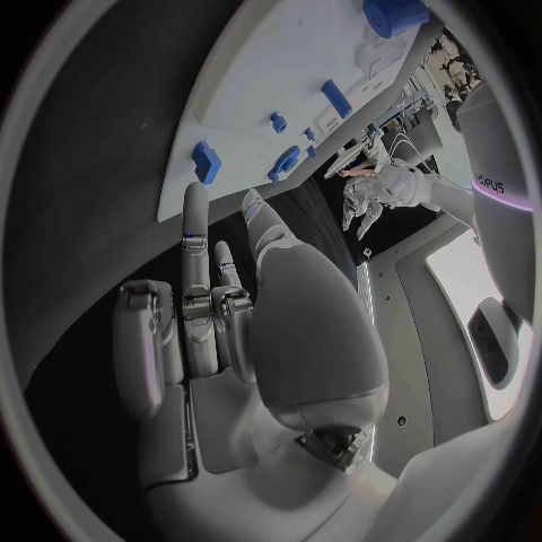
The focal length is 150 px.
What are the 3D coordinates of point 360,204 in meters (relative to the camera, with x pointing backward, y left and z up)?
(-0.344, -0.248, 0.140)

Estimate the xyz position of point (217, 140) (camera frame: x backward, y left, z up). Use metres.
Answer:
(-0.121, 0.047, 0.100)

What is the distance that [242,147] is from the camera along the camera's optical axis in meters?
0.158

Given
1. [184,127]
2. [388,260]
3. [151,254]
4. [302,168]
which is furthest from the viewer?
[388,260]

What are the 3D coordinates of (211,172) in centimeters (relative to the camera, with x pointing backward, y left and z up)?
(-11.3, 4.6, 6.6)

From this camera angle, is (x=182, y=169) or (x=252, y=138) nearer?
(x=182, y=169)

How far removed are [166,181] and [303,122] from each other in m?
0.199

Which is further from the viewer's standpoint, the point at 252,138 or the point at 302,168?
the point at 302,168

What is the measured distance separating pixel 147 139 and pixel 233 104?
0.211 ft

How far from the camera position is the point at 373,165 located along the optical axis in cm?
154.2

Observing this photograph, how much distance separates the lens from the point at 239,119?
101 millimetres

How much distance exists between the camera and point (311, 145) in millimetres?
308

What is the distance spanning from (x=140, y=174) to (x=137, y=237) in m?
0.085

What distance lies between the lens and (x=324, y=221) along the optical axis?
201.4 centimetres

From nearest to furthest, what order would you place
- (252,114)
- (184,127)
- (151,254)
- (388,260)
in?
(184,127), (252,114), (151,254), (388,260)

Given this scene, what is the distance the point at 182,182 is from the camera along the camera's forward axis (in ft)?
0.446

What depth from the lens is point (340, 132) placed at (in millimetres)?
373

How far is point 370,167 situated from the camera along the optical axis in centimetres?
157.0

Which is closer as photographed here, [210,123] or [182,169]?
[210,123]

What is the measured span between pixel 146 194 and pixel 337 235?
2658mm

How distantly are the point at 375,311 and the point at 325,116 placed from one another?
222.3 centimetres

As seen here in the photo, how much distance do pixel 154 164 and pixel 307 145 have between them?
1.036 feet

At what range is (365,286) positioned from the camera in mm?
2341
